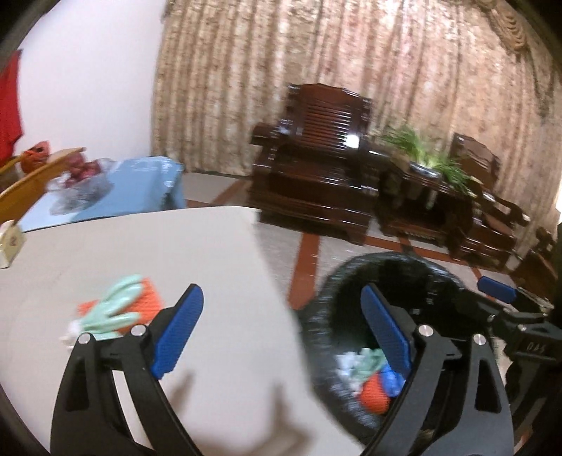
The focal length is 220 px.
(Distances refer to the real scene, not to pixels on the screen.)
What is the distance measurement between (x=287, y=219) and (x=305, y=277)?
1.826 feet

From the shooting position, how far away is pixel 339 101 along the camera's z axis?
1.52m

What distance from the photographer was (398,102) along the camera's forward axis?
4.757 ft

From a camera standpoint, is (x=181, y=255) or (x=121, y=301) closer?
(x=121, y=301)

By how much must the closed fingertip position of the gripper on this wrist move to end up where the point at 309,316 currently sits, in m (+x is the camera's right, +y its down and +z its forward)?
(0.032, 0.069, 0.114)

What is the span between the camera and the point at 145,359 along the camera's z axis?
5.3 centimetres

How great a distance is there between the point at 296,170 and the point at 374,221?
793 millimetres

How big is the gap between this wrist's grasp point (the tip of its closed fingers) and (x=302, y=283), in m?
0.91

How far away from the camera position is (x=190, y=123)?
6.289 ft

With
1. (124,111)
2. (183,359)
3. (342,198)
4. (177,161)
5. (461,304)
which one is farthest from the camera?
(177,161)

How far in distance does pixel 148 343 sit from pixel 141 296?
22.3cm

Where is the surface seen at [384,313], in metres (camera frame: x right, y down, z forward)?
(0.044, 0.037, 0.082)

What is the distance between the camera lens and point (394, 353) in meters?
0.07

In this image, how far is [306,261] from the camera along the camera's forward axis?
1143 mm

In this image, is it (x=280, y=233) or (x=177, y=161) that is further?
(x=177, y=161)

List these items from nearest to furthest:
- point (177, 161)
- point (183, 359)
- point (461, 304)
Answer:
point (183, 359)
point (461, 304)
point (177, 161)

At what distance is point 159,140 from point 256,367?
101.80 inches

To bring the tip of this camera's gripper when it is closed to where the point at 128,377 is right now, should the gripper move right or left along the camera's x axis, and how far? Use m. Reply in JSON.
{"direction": "left", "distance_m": 0.047}

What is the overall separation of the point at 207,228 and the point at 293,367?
12.11 inches

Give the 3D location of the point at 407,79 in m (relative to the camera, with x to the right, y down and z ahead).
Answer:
(1.111, -1.347, 1.328)

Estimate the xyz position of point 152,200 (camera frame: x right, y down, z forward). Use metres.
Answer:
(-0.415, -0.097, 0.595)

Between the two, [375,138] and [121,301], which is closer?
[121,301]

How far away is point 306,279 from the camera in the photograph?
103.0 centimetres

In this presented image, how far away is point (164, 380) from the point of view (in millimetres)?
165

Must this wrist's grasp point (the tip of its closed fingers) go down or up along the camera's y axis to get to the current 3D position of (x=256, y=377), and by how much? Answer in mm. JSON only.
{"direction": "down", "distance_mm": 124}

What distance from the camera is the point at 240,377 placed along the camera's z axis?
0.621ft

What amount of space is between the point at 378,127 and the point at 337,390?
1.97 metres
